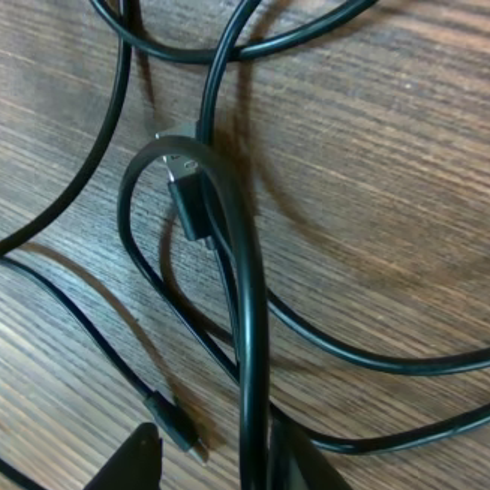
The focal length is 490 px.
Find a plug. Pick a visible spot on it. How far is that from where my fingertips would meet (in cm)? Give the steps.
Where the fingertips would meet: pixel (220, 447), depth ≈ 9.5 cm
Plug: pixel (171, 418), depth ≈ 15.8 cm
Forward = object depth − fingertip depth = 15.8 − 9.5 = 6.3 cm
Right of the fingertips ≈ -1.6 cm
Down from the fingertips ≈ 1.4 cm
Total distance = √(forward² + right² + down²) = √(6.3² + (-1.6)² + 1.4²) = 6.6 cm
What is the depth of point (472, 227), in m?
0.103
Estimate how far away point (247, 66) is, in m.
0.116
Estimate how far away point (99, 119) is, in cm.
14.1
